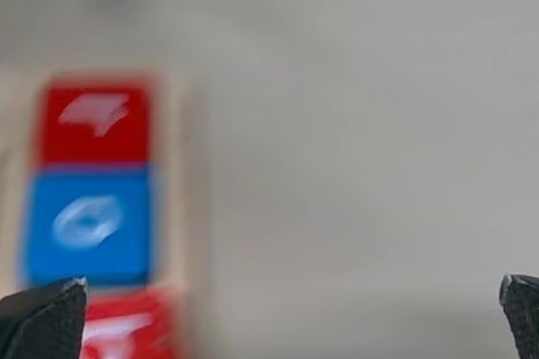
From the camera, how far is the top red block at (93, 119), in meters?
0.165 meters
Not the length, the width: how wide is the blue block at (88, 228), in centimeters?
3.0 centimeters
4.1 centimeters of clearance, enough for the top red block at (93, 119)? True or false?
true
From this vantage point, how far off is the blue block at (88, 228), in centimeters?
14.9 centimeters
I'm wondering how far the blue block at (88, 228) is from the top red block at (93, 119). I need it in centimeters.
3.4 centimeters
